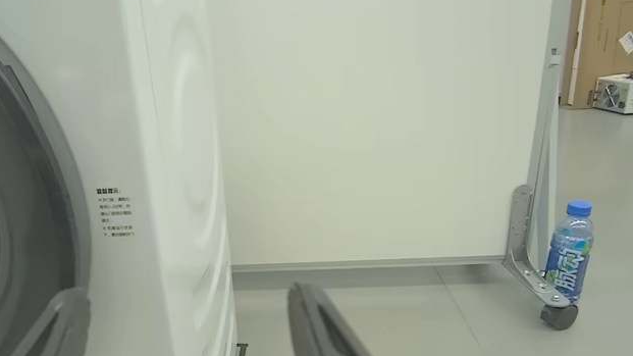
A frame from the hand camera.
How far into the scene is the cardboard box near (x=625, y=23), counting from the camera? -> ~109.1 inches
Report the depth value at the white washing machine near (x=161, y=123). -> ~17.2 inches
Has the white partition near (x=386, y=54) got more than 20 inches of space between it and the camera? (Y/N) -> Y
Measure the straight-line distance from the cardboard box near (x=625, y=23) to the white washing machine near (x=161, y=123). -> ~112.8 inches
